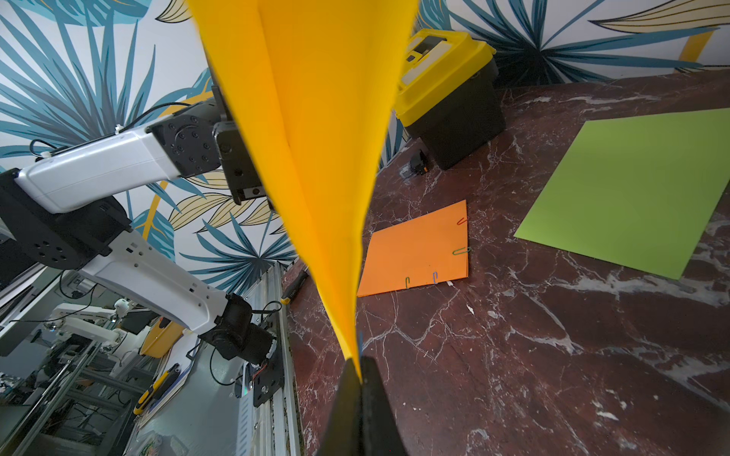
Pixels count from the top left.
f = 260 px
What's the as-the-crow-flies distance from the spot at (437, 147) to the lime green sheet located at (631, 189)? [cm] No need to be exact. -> 28 cm.
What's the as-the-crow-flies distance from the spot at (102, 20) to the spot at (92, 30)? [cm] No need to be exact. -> 3 cm.
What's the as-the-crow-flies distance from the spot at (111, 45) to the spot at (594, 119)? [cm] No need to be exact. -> 91 cm.
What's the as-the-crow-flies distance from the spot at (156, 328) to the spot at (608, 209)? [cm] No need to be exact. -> 136 cm.
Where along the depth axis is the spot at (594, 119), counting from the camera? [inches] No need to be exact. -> 15 in.
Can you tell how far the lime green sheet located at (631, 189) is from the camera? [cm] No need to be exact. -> 30 cm.
